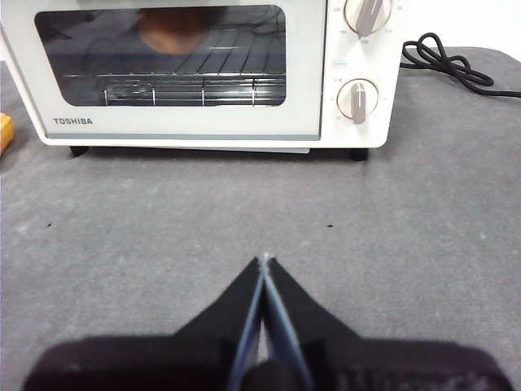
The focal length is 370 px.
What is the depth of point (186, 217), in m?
0.328
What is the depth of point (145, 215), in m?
0.332
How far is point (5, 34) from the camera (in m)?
0.328
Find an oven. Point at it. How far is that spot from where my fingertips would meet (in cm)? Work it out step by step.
Where the fingertips would meet: pixel (270, 282), depth ≈ 12.3 cm
Oven: pixel (313, 73), depth ≈ 32.9 cm
Ahead = object depth - fingertip depth = 32.9 - 12.3 = 20.6 cm
Right of the fingertips ≈ 4.1 cm
Down from the fingertips ≈ -13.7 cm
Distance = sqrt(ahead^2 + right^2 + down^2) = sqrt(20.6^2 + 4.1^2 + (-13.7)^2) = 25.1 cm
